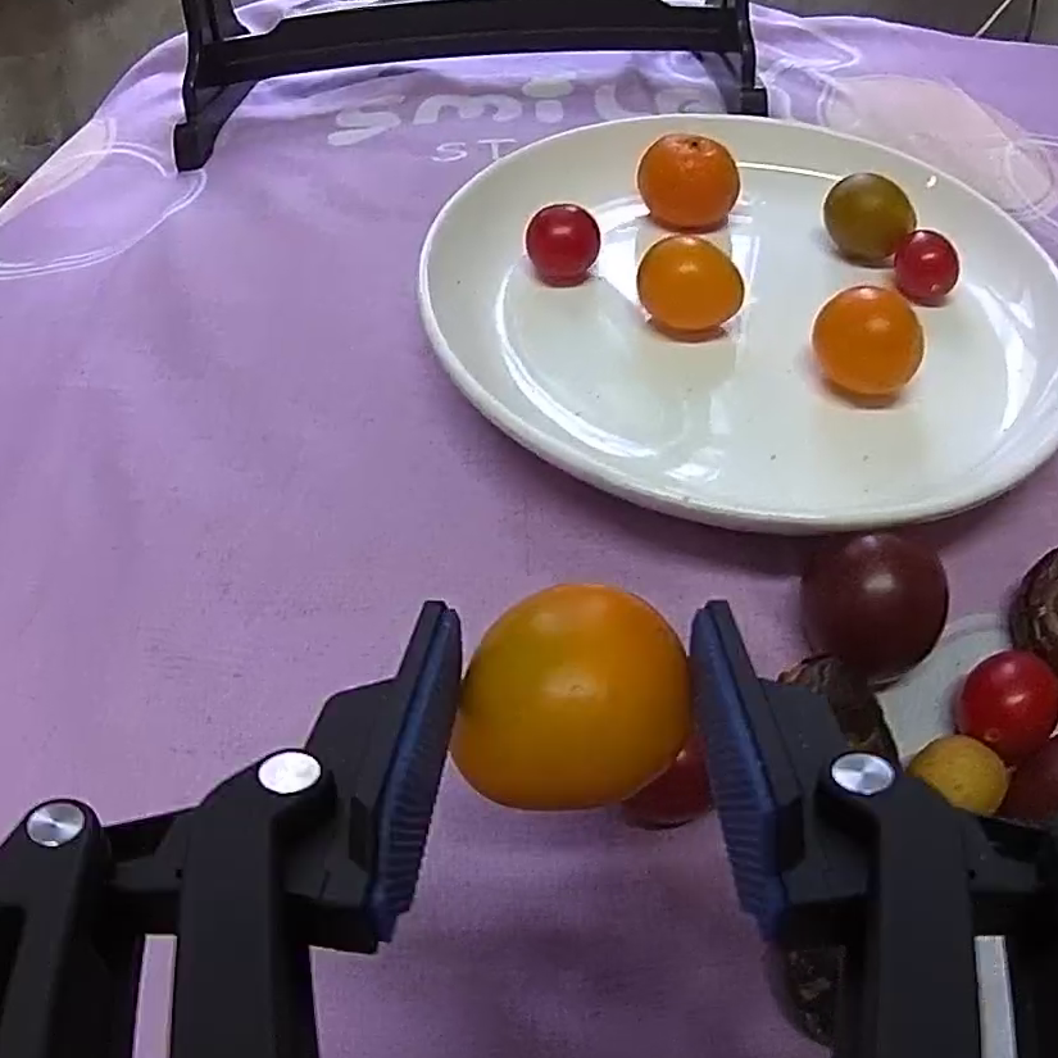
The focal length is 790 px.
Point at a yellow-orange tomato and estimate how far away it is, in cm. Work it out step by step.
Pixel: (864, 336)
Endpoints: (868, 286), (868, 398)
Size in the image = 398 − 286 = 112 px
True size ≈ 3.8 cm
Depth = focal length × true size / size in the image = 790 × 3.8 / 112 = 26.8 cm
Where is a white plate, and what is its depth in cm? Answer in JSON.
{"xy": [729, 428], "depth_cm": 25.8}
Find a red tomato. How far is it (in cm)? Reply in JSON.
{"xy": [1007, 707], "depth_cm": 16.9}
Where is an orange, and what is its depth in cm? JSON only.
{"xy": [572, 712], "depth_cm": 11.2}
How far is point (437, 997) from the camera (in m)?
0.14
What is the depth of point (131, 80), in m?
0.52
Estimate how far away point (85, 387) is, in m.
0.27
